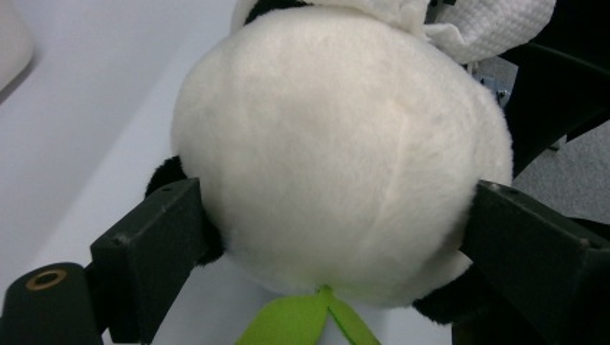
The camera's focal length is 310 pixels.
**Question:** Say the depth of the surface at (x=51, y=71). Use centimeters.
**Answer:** about 23.2 cm

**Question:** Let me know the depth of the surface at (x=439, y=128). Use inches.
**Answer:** about 3.0 in

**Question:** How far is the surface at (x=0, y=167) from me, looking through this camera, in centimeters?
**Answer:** about 19.2 cm

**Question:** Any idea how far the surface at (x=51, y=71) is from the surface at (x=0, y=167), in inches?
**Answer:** about 3.3 in

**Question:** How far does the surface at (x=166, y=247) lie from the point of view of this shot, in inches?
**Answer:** about 2.9 in

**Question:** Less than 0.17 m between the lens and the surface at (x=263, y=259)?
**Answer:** yes

